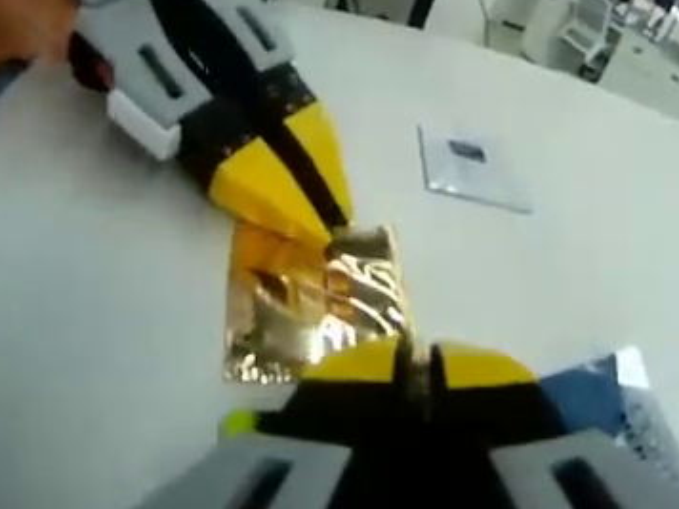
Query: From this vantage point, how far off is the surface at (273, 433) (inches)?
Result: It's roughly 3.2 inches from the lens.
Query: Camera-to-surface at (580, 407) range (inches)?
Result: Roughly 4.9 inches from the viewpoint.
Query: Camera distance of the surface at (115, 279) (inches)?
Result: It's roughly 5.0 inches from the lens.
